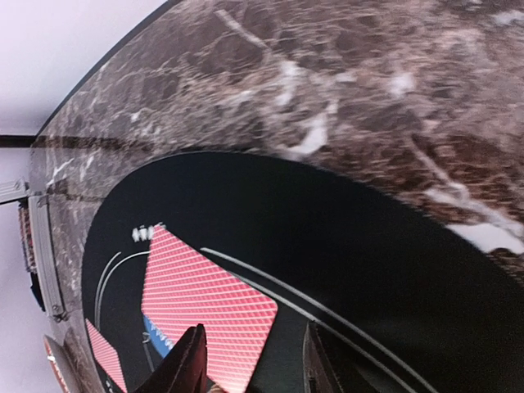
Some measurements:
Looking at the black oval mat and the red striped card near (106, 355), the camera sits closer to the black oval mat.
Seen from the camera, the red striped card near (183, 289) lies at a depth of fourteen centimetres.
